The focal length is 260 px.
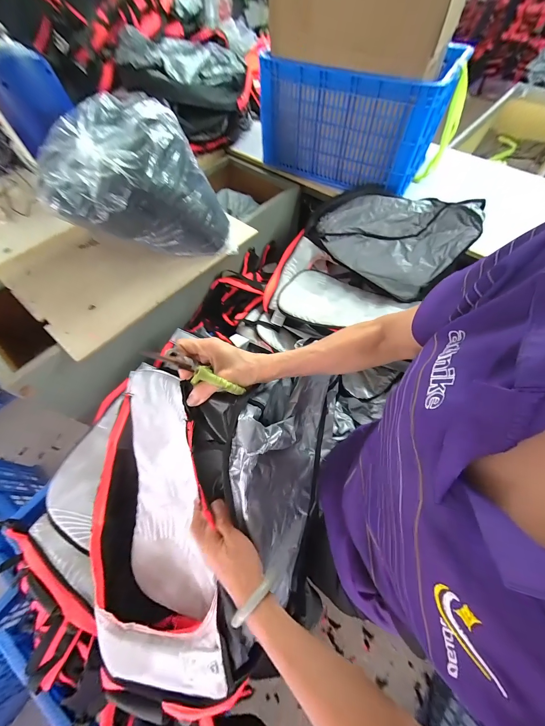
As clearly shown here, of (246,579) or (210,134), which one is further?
(210,134)

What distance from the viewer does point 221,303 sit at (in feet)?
3.346

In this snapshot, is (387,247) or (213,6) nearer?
(387,247)

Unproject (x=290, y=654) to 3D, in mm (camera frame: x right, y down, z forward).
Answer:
(18, 294, 265)

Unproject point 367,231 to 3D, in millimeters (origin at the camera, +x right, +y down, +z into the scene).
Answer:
(316, -437, 871)

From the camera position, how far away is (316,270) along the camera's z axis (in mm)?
1022

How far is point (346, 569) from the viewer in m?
0.352

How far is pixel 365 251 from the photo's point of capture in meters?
0.896

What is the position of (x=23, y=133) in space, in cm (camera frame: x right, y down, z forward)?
(-73.8, -68.0, 77.7)

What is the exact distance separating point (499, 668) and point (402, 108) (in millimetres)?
1090

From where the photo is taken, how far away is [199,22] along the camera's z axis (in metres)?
0.977

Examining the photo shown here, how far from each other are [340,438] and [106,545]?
0.564 meters

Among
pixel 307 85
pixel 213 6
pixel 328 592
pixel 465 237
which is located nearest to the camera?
pixel 328 592

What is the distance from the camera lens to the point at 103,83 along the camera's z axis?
0.978 metres

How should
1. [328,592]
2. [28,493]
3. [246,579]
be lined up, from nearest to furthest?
[246,579] < [328,592] < [28,493]

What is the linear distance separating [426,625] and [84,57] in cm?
169.2

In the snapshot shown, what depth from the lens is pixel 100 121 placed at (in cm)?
68.5

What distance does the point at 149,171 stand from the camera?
2.027ft

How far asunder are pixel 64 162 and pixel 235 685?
3.682ft

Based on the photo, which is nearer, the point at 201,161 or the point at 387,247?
the point at 387,247

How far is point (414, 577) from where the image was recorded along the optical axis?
17.4 centimetres

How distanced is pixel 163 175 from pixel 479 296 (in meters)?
0.755

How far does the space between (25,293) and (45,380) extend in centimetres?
27.8
